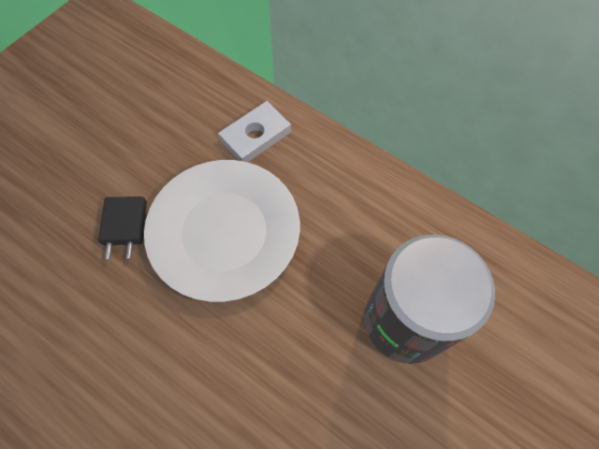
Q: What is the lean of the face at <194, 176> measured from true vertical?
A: 73 degrees
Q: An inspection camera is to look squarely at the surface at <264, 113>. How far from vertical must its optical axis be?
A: 0 degrees
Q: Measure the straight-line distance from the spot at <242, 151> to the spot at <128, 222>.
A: 12.8cm
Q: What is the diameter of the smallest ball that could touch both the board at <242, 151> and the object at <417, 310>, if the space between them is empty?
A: 18.0cm
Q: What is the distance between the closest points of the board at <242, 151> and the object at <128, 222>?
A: 9.7cm
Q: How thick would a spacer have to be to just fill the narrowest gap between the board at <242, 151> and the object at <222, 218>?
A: 0.5cm
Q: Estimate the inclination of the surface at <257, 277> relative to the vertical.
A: 73 degrees
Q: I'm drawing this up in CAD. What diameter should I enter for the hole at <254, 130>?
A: 2.0cm
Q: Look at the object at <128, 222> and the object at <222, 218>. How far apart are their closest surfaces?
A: 0.6cm
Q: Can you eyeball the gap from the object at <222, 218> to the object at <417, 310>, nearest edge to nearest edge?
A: 7.6cm
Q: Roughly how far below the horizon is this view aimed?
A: 66 degrees
